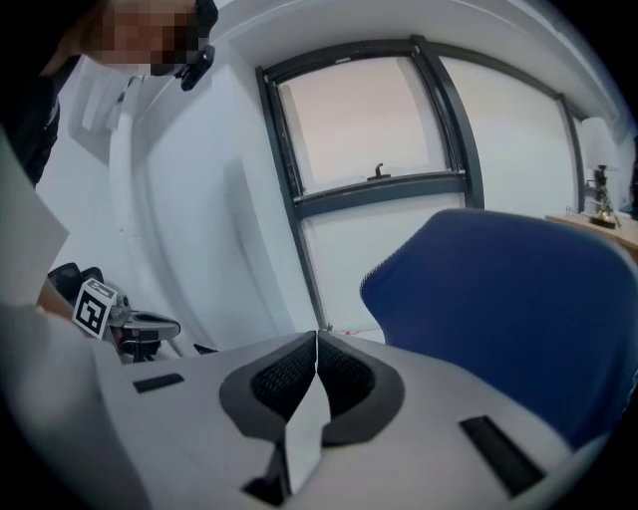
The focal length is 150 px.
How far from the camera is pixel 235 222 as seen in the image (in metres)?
0.496

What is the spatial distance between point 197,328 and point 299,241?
1.025m

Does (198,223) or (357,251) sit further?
(357,251)

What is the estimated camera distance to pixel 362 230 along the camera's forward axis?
2.395 ft

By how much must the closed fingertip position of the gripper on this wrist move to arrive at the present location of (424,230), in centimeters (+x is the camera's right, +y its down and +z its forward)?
(18.1, -9.9, 11.2)

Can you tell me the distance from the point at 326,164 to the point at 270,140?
11.57 inches

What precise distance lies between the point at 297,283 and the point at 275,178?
495 mm

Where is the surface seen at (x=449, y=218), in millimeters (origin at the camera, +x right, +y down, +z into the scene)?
(183, -56, 170)

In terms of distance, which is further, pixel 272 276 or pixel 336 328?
pixel 336 328

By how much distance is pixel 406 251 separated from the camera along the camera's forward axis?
0.822 feet

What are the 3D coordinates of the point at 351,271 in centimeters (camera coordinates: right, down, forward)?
(17.6, 7.4, 81.8)

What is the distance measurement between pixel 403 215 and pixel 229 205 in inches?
29.65

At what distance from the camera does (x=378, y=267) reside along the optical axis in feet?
1.026

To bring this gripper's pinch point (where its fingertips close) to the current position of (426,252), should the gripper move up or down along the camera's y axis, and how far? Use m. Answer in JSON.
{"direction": "up", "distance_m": 0.062}

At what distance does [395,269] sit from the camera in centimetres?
26.9

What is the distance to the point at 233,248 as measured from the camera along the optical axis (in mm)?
540

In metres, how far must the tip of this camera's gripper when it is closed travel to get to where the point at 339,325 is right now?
0.965

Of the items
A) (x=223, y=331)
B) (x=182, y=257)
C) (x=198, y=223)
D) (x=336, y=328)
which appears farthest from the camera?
(x=336, y=328)

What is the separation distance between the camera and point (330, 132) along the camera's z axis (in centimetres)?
62.2

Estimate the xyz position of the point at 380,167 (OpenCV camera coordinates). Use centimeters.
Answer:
(29.4, -43.9, 63.6)

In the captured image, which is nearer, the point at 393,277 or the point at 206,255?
the point at 393,277

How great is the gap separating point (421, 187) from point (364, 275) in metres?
0.524

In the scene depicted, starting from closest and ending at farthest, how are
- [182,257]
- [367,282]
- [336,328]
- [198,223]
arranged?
[367,282], [198,223], [182,257], [336,328]

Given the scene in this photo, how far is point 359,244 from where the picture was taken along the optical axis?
75.8 cm

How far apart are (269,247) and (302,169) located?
1.538 ft

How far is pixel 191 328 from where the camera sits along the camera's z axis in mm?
918

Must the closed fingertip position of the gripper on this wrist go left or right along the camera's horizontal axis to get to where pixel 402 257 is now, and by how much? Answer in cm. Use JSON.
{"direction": "right", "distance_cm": 16.0}
